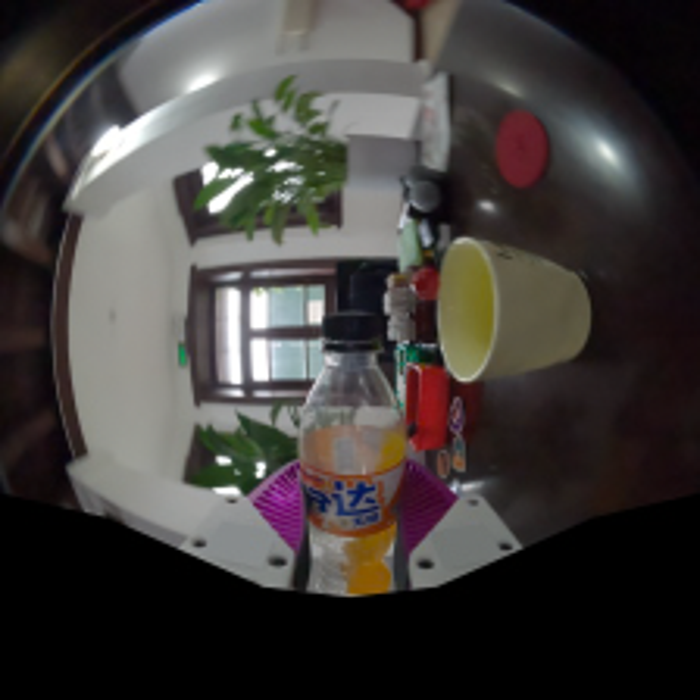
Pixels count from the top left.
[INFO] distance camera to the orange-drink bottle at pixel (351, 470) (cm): 10
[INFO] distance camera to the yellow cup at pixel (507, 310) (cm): 12
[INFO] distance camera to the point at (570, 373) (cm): 15
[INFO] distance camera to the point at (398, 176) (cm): 55
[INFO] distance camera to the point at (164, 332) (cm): 307
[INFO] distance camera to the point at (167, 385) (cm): 310
